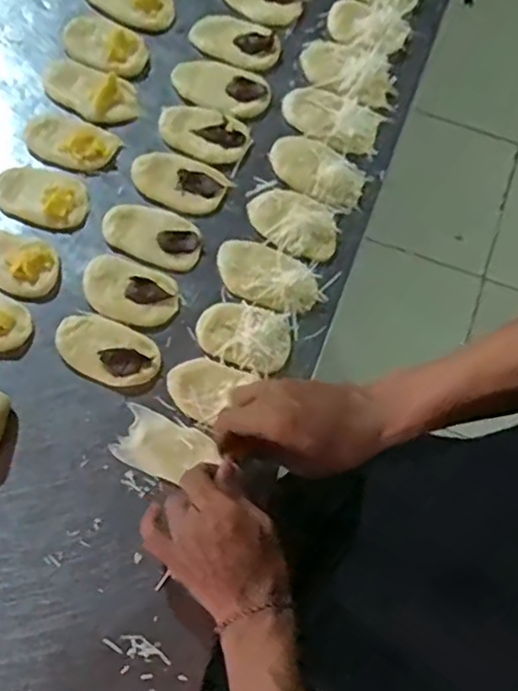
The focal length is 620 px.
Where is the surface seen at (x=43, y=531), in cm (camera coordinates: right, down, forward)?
(-18.4, 16.0, 49.9)

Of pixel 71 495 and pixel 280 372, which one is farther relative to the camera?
pixel 280 372

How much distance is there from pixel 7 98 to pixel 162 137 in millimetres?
169

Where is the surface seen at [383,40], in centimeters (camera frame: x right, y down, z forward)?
(12.0, -30.8, 72.7)

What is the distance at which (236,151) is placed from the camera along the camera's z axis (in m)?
0.649

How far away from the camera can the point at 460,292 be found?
173.0cm

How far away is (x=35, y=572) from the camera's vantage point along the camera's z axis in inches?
19.09

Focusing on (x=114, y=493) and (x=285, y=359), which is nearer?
(x=114, y=493)

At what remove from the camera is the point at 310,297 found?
0.610 metres

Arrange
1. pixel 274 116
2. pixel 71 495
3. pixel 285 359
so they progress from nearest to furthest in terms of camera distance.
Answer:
pixel 71 495 → pixel 285 359 → pixel 274 116

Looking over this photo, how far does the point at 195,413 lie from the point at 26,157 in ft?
1.012

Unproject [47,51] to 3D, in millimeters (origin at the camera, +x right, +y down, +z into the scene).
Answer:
(-226, -306, 675)

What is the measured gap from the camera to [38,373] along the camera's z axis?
1.787 feet

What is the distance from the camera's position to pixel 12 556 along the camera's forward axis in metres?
0.486

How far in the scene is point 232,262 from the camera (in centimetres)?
60.5

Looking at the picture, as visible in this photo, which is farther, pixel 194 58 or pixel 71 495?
pixel 194 58

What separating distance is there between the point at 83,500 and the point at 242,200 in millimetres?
330

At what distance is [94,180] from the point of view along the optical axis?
621 mm

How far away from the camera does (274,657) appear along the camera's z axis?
39.9 cm

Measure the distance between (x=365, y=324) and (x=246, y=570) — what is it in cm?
147.4

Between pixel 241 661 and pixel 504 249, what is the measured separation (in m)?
1.492

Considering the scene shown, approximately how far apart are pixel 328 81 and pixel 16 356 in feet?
1.379

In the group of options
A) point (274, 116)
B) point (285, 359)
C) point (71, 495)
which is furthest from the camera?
point (274, 116)
